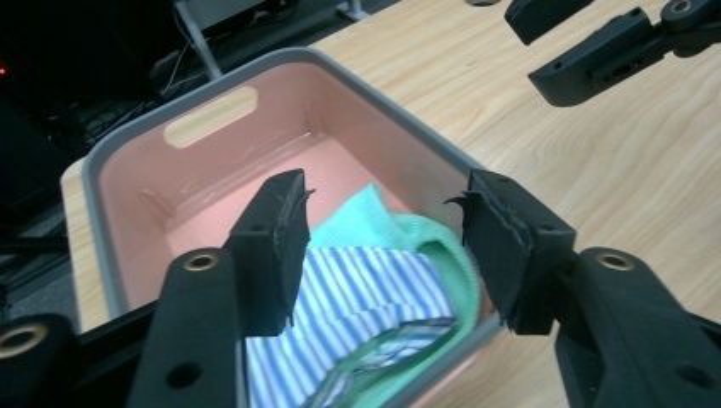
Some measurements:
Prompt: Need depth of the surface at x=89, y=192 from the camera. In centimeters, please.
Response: 23.5cm

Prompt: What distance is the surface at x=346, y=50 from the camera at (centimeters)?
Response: 46.0cm

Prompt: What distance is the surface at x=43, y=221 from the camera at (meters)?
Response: 1.295m

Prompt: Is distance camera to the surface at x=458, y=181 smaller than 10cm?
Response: nope

